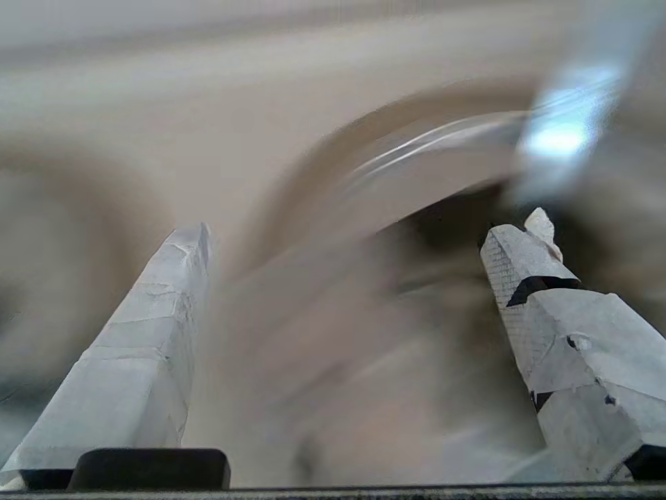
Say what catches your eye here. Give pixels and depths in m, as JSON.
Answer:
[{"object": "bright strip", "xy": [563, 129], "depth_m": 0.283}]

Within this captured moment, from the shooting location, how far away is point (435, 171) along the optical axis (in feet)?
0.912

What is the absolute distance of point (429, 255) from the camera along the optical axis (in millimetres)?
257

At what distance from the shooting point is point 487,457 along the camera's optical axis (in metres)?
0.216

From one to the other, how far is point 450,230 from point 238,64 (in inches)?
7.72

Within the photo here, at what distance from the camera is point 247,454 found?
0.729 ft

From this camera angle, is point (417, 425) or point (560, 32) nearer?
point (417, 425)

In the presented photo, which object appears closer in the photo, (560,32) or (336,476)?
(336,476)

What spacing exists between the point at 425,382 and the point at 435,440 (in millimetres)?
28

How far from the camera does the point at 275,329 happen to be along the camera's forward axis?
0.247 meters

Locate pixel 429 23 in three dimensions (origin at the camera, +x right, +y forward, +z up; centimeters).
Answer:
(6.7, 31.6, 15.9)

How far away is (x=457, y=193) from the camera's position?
271 mm

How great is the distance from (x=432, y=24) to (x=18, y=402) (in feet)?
1.165

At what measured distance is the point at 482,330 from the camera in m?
0.238

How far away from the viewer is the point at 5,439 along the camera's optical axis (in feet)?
0.766

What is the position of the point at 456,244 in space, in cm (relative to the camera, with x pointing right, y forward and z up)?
(7.0, 25.8, 0.3)

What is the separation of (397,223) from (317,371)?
0.096m
